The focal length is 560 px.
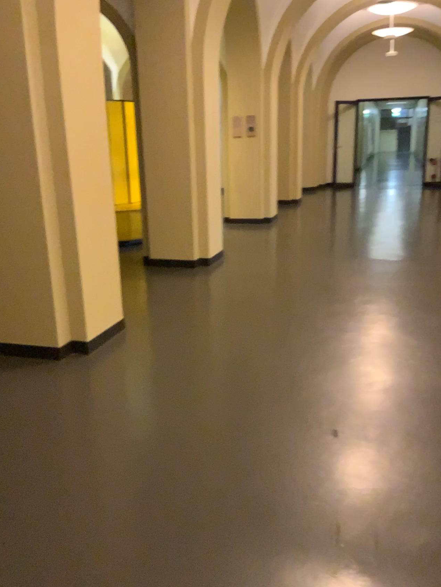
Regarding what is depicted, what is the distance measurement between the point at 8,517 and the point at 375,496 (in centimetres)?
143

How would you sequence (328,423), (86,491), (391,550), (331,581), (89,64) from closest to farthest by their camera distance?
(331,581)
(391,550)
(86,491)
(328,423)
(89,64)

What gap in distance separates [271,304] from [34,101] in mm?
2444

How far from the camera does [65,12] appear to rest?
10.8 feet

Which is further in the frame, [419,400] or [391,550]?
[419,400]

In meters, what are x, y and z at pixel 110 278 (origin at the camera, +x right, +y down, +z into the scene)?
(-0.82, -0.11, 4.13)

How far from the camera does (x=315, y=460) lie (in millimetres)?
2486

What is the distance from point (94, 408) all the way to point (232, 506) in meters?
1.12

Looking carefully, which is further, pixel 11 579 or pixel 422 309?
pixel 422 309

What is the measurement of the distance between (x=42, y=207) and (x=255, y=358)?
65.0 inches

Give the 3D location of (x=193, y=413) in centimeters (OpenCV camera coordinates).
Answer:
(-14, 63, 292)

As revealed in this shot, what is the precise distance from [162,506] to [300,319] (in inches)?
94.3

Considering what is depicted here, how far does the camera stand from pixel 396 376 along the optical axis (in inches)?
131

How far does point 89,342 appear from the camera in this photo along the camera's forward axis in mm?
3891

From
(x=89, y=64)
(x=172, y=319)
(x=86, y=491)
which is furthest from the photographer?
(x=172, y=319)

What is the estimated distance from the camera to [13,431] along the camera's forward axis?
277cm

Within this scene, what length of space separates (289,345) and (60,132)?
2.04 m

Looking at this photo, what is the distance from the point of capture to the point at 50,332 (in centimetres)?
368

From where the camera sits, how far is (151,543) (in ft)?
6.52

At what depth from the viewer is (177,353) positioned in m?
3.76

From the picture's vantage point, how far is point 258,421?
2833 millimetres

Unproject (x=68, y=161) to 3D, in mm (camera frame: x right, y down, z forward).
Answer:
(-959, -836, 3498)

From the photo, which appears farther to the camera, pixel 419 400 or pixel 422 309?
pixel 422 309
